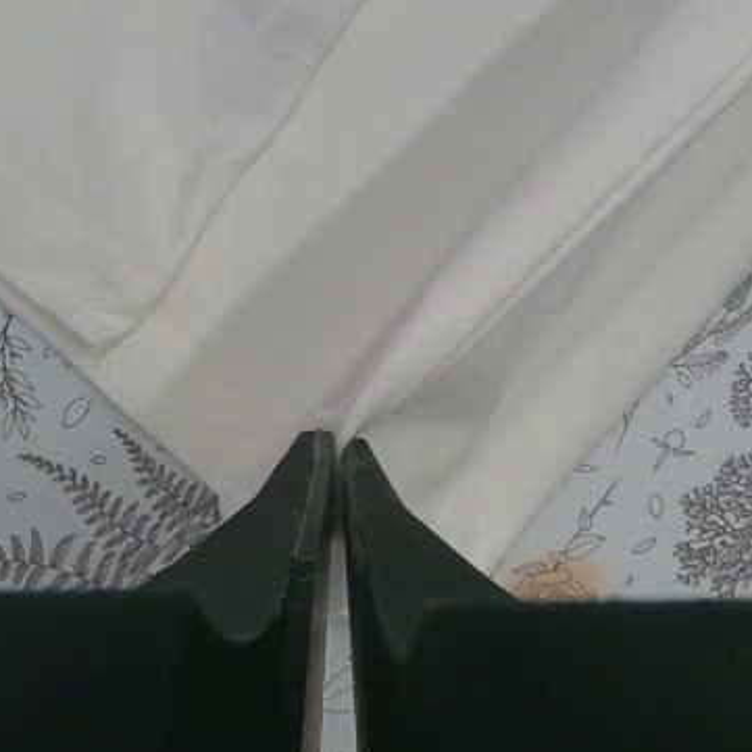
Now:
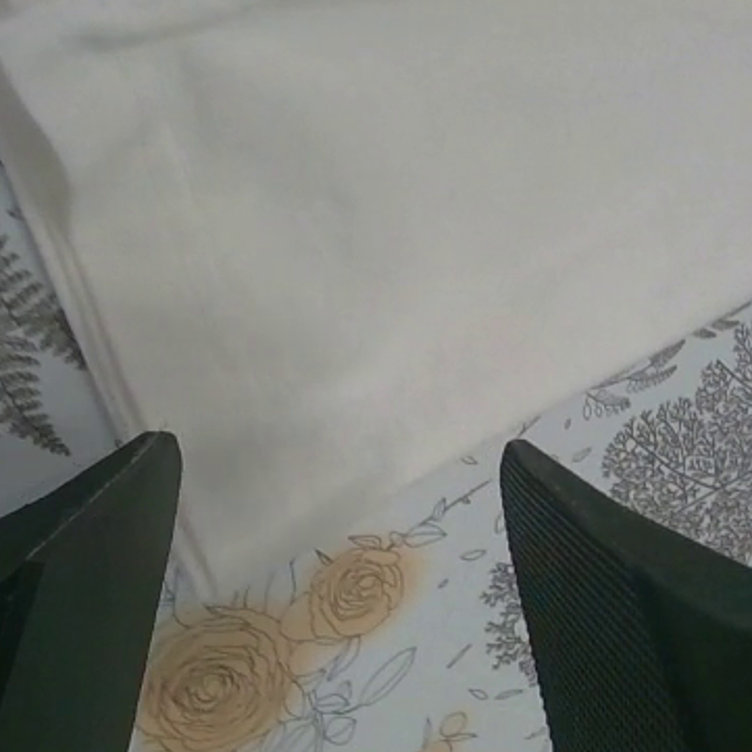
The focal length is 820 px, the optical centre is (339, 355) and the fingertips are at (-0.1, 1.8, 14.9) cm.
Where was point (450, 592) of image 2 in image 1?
[642, 587]
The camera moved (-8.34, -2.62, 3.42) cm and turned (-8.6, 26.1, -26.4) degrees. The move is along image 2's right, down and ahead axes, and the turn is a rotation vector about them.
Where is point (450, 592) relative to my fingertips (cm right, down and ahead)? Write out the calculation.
Match in image 1: (642, 587)
Lens distortion: small
With the camera's turn undone = (642, 587) rotated by (8.6, -26.1, 26.4) degrees = (166, 475)
Disparity in x = 166 − 450 = -284 px
Pixels from centre = 166 − 339 = -173 px
Depth = (focal length × move right − pixels from centre × move ahead) ÷ disparity = (820 × (-8.34) − (-173) × 3.42) ÷ (-284) = (-6838.8 − (-591.66)) ÷ (-284) = -6247.14 ÷ (-284) = 22.0 cm
Right of the camera = (x − centre x) × depth ÷ focal length = (450 − 339) × 22.0 ÷ 820 = 3.0 cm
Down from the camera = (y − centre y) × depth ÷ focal length = (592 − 355) × 22.0 ÷ 820 = 6.4 cm
From the fingertips = (right, down, depth) − fingertips = (3.0, 6.4, 22.0) − (-0.1, 1.8, 14.9) = (3.1, 4.6, 7.1) cm
Would the fingertips close on that exact spot? no
